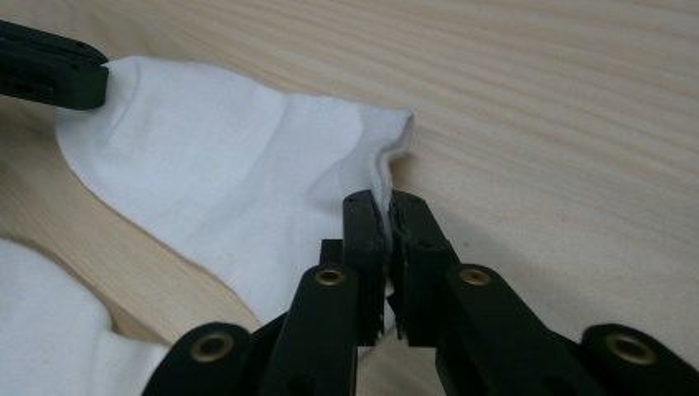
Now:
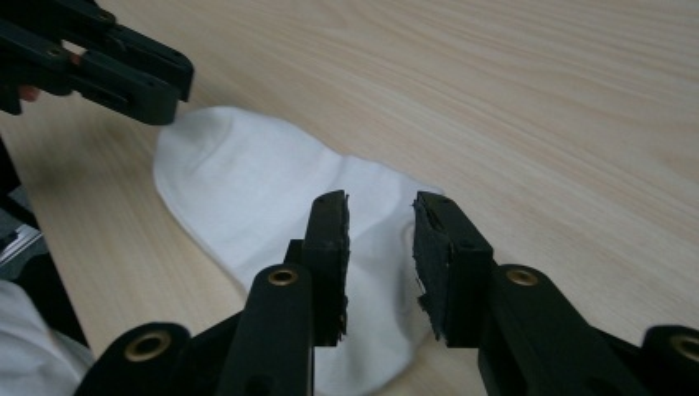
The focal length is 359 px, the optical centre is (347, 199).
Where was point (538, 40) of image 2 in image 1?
[364, 82]
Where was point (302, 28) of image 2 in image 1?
hidden
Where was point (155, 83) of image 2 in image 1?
moved
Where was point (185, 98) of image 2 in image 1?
moved
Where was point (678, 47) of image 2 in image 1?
[525, 85]
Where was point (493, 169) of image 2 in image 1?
hidden
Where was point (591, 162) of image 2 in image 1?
hidden
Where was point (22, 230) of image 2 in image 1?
out of view
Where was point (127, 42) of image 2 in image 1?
moved
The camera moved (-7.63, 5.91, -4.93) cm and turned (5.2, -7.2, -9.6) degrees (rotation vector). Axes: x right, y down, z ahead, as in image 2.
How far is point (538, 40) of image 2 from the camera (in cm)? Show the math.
Same point in image 1: (364, 82)
Lens distortion: small
Corrected for the turn = (364, 82) rotated by (-5.2, 7.2, 9.6) degrees = (425, 123)
Shift in x = 425 - 538 = -113 px
Pixels from centre = 425 - 347 = 78 px
Depth = (focal length · move right - pixels from centre · move ahead) / shift = (359 · (-7.63) - 78 · (-4.93)) / (-113) = (-2739.17 - (-384.54)) / (-113) = -2354.63 / (-113) = 20.8 cm
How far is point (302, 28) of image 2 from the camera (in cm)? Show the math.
Same point in image 1: hidden, so can't triangulate
Depth ≈ 26.4 cm
